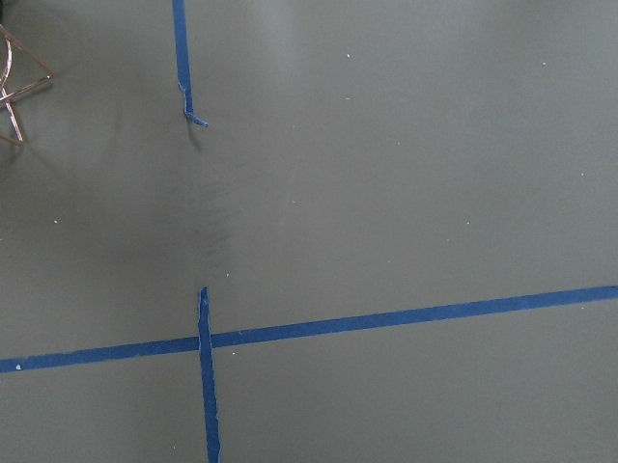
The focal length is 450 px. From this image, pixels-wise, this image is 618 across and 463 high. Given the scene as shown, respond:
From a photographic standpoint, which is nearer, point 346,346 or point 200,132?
point 346,346

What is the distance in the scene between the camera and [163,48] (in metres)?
0.356

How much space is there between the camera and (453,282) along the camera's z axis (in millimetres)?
321

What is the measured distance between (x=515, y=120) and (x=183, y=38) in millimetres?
265

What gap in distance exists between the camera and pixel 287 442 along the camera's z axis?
306mm

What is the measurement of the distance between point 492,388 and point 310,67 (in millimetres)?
271

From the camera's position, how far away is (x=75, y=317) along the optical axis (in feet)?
1.062

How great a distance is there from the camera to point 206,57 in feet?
1.161

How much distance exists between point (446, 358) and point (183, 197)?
0.729 feet

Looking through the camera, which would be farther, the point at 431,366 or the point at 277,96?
the point at 277,96

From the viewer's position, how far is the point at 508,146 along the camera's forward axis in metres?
0.336

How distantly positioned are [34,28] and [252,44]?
0.179 meters

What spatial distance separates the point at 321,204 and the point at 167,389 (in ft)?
0.558

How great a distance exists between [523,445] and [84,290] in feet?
1.068

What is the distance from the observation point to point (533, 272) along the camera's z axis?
0.321m

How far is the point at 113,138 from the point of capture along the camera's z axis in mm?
345

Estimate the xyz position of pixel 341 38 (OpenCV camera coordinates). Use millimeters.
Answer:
(25, -155, 354)

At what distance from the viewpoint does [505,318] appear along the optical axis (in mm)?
316

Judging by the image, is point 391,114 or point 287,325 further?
point 391,114

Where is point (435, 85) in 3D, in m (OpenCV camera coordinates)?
(0.097, -0.115, 0.346)

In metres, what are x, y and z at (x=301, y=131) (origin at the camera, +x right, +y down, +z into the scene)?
(-0.006, -0.078, 0.342)
